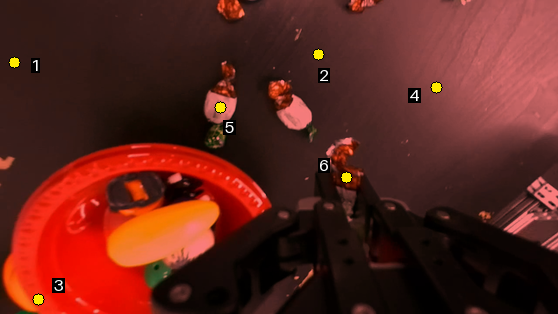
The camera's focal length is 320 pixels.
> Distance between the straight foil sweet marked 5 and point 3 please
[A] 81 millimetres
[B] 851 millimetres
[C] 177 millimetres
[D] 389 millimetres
C
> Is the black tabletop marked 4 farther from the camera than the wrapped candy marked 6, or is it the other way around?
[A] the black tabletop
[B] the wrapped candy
A
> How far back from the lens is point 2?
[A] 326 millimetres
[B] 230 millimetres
B
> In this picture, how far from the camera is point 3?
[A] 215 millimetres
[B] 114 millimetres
A
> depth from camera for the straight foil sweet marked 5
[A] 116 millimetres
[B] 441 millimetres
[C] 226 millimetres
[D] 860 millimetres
C
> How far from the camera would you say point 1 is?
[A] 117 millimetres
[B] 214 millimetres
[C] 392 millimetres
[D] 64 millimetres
B
